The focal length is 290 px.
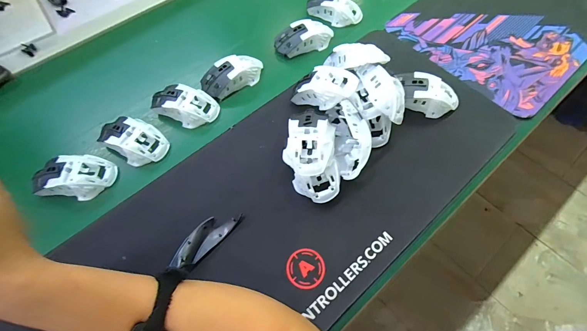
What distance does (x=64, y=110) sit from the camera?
61.5 cm

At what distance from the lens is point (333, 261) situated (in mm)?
361

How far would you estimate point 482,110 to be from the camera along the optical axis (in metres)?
0.46

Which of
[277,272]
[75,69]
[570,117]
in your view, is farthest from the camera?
[570,117]

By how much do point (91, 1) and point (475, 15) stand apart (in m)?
0.83

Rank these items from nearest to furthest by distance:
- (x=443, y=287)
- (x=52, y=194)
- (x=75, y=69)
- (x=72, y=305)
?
(x=72, y=305) → (x=52, y=194) → (x=75, y=69) → (x=443, y=287)

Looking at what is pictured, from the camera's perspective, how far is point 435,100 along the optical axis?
43.9 cm

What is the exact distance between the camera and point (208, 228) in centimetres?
37.9

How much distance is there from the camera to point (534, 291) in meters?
0.98

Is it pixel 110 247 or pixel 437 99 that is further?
pixel 437 99

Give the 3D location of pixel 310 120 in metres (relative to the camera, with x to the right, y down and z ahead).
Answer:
(0.022, -0.059, 0.381)

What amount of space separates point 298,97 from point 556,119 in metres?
1.42

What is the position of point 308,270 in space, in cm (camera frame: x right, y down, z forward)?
(1.8, 13.1, 35.7)

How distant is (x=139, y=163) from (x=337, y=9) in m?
0.46

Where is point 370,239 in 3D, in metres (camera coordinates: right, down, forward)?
(0.100, 0.096, 0.371)

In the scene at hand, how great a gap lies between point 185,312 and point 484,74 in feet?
1.84

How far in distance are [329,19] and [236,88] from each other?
0.817 feet

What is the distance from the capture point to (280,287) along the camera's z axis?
0.35 m

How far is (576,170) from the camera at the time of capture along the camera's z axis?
3.958ft

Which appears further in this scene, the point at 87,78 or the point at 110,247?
the point at 87,78

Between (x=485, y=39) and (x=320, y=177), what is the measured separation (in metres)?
0.42

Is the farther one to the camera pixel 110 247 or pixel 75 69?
pixel 75 69

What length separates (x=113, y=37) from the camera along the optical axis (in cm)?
57.6
